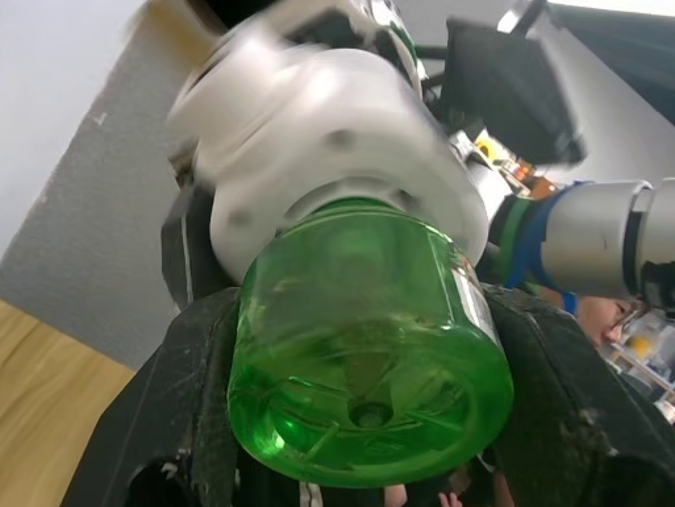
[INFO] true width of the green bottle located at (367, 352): 4 centimeters.
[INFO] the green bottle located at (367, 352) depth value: 7 centimeters.
